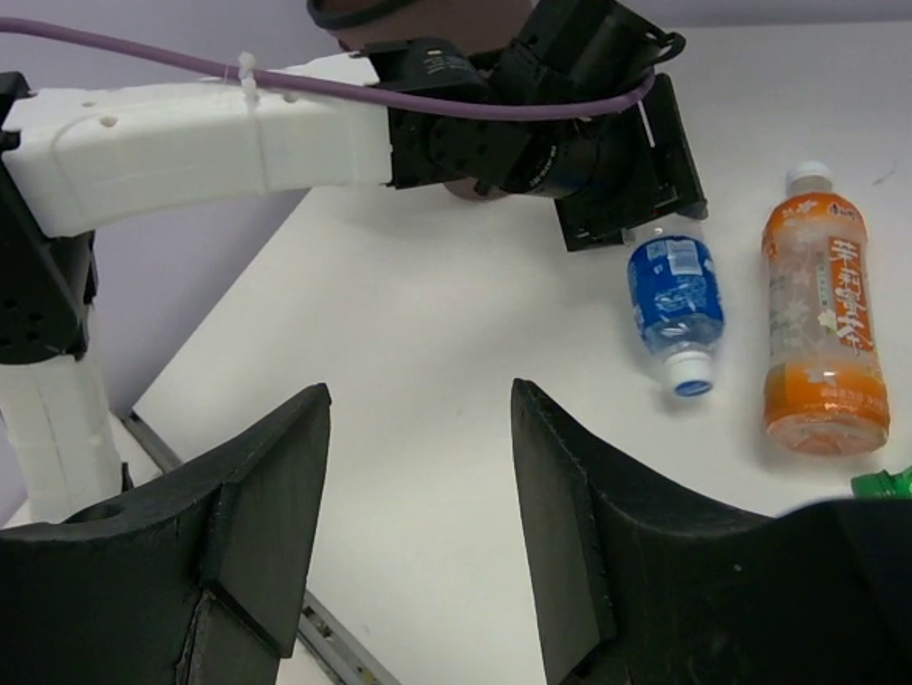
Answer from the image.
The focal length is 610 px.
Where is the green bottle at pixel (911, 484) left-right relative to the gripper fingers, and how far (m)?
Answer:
right 0.263 m
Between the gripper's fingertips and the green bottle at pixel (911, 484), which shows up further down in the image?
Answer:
the green bottle at pixel (911, 484)
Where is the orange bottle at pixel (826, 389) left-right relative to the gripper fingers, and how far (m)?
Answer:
right 0.225 m
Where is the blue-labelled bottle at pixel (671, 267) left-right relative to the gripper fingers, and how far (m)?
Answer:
right 0.168 m
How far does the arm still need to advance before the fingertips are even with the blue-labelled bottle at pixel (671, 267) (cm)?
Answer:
22.1 cm
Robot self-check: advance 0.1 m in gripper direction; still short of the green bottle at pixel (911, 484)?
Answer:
no
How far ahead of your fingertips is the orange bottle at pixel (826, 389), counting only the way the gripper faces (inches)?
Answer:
4.2 in
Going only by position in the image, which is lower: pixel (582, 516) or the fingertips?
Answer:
pixel (582, 516)
